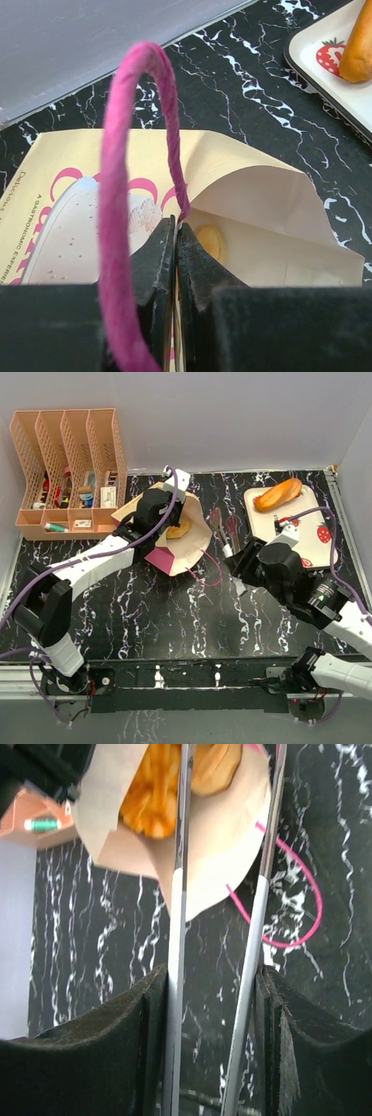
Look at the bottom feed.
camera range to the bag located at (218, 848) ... 38.2 centimetres
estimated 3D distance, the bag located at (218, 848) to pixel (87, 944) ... 34.5 centimetres
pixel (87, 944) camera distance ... 62.7 centimetres
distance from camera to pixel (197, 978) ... 45.0 centimetres
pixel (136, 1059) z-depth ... 8.9 centimetres
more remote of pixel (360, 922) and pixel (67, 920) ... Pixel (67, 920)
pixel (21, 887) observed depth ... 78.8 centimetres
